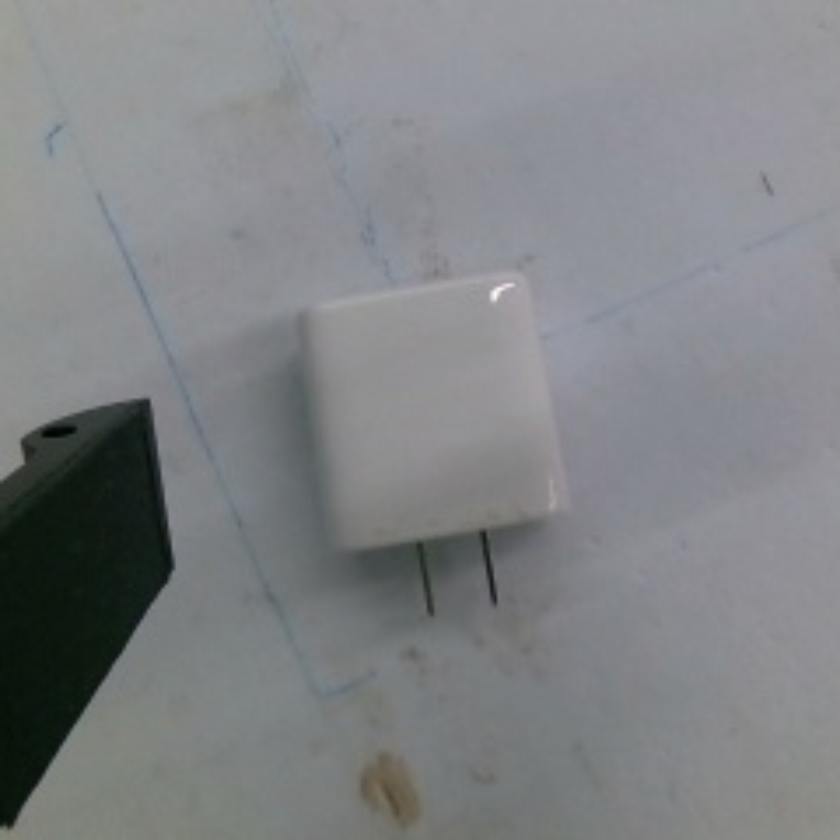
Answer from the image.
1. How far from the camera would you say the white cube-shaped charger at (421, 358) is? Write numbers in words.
fifteen centimetres
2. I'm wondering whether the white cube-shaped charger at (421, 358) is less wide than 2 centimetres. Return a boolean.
false
